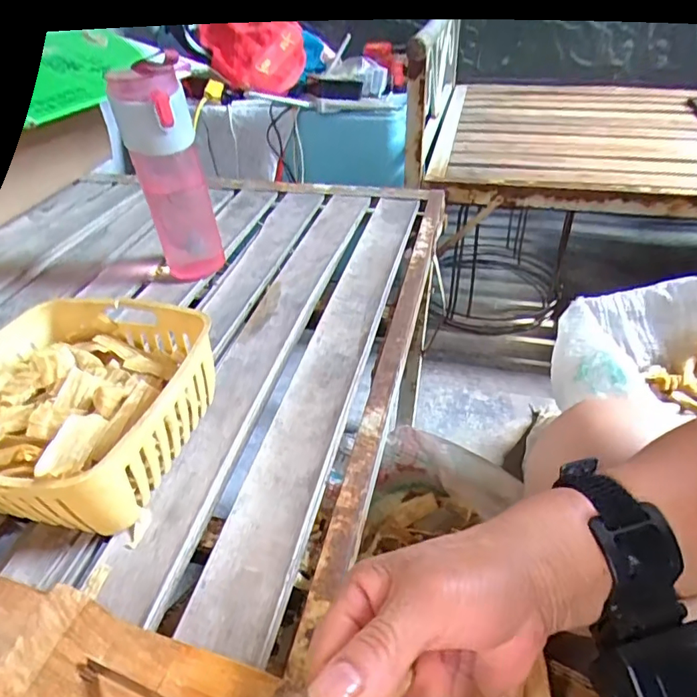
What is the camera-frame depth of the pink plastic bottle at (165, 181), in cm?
57.3
